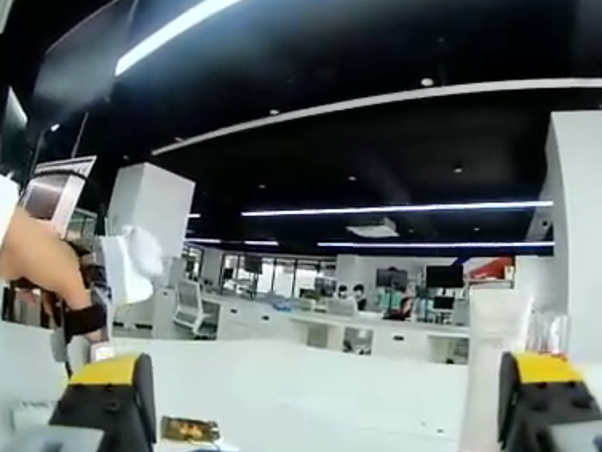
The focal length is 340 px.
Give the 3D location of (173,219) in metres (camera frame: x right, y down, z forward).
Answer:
(-1.934, -0.086, 4.834)

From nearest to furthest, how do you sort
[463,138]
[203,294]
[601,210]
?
[601,210] → [463,138] → [203,294]

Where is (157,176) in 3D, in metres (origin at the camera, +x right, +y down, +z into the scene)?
(-2.214, -0.739, 4.795)

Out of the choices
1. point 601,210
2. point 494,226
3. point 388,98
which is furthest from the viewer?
point 494,226

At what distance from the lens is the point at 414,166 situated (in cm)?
380.4

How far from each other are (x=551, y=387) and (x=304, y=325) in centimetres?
301.0

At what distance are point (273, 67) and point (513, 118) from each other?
7.391 ft

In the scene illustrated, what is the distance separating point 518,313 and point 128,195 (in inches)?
207.87

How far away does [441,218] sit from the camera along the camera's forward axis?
4796 millimetres

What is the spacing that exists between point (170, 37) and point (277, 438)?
2.605 metres

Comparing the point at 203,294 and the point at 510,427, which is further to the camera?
the point at 203,294

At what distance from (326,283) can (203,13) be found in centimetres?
404.1

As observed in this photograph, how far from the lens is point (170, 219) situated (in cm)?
481.1

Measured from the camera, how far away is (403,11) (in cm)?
190.0

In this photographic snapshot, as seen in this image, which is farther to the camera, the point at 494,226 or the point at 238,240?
the point at 238,240

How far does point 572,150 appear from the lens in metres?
2.040

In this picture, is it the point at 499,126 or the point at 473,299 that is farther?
the point at 499,126

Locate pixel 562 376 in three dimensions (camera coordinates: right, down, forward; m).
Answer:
(0.079, 0.048, 0.073)

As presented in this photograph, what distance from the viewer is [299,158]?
4188mm

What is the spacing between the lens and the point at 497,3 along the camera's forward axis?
5.163 feet

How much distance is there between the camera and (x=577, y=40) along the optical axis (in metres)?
1.533

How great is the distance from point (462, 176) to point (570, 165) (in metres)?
1.722

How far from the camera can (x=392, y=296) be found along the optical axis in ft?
15.788
